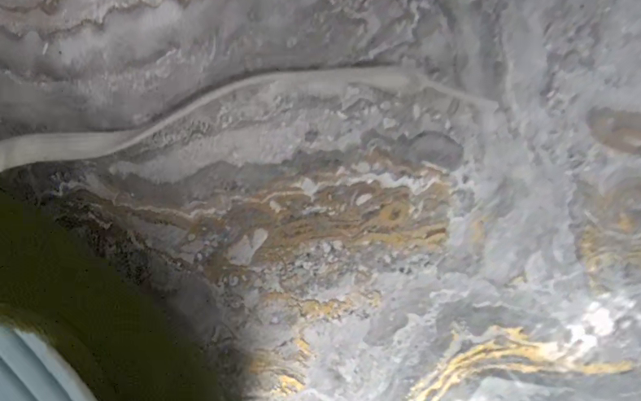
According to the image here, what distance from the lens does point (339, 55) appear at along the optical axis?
203 millimetres

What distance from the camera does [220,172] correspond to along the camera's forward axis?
0.664 ft

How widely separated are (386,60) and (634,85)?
2.62 inches

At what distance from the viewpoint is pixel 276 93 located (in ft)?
0.663

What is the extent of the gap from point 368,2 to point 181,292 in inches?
4.43

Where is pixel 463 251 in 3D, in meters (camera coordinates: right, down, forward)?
(0.042, 0.016, 0.205)

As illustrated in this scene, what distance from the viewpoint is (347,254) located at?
8.03 inches

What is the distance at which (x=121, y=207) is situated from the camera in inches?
7.94

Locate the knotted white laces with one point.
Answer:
(35, 141)

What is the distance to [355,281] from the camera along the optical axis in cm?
20.4

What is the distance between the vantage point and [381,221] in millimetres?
204

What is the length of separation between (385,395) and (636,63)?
11.8 centimetres

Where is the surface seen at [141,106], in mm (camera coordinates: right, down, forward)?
(-66, -34, 201)

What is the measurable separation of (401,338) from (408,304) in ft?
0.037

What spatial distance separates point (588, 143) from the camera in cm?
20.5

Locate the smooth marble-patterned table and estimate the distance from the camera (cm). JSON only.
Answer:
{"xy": [542, 14], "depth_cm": 20.4}

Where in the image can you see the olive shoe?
(35, 268)
